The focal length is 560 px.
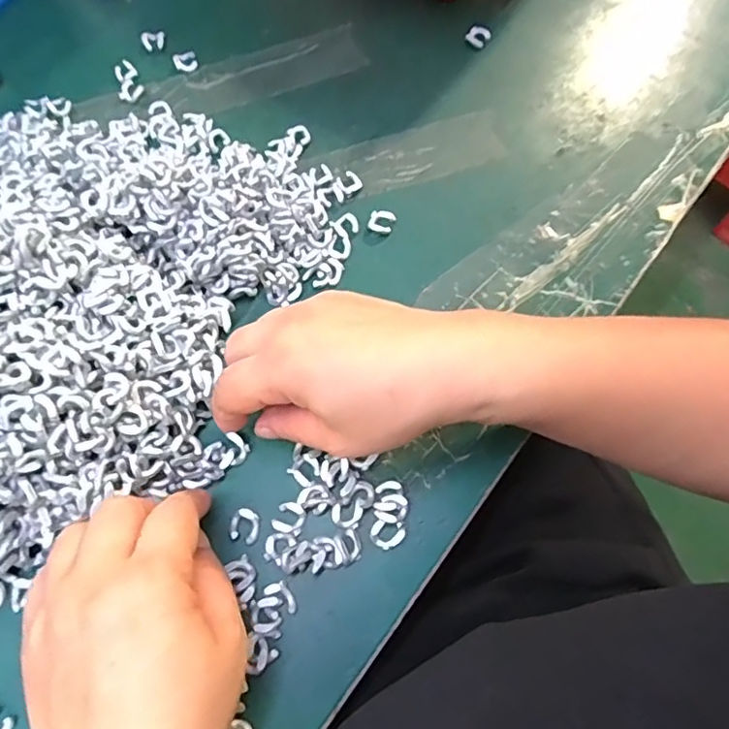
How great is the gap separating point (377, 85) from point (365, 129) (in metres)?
0.04

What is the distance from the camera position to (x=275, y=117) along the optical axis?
0.38 meters

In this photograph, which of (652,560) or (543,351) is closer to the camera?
(543,351)

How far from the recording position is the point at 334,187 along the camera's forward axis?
0.35 m

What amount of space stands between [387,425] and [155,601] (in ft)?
0.35

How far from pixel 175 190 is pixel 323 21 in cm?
18.9

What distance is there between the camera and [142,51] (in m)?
0.40

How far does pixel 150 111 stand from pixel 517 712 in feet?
1.29

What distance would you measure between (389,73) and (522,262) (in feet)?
0.58

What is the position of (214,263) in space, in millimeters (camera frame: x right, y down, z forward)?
(-83, -56, 307)

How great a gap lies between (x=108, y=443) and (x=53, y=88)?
0.27 meters

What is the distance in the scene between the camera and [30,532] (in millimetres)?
260

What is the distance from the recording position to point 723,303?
112.9cm

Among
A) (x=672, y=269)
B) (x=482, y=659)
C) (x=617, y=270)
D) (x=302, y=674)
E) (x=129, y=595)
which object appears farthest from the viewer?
(x=672, y=269)

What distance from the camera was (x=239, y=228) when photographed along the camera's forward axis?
1.060 ft

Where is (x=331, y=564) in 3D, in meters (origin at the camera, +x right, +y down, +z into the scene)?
(-0.016, 0.097, 0.270)

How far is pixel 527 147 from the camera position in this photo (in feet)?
1.23

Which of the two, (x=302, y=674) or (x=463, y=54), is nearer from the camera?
(x=302, y=674)

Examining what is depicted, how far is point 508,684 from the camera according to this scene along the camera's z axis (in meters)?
0.20

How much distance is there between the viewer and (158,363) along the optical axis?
281 mm

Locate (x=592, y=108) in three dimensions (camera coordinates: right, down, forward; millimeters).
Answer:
(155, -174, 378)

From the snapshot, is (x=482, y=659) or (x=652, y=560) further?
(x=652, y=560)

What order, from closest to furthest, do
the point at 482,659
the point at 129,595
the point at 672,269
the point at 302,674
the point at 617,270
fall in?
the point at 129,595 < the point at 482,659 < the point at 302,674 < the point at 617,270 < the point at 672,269
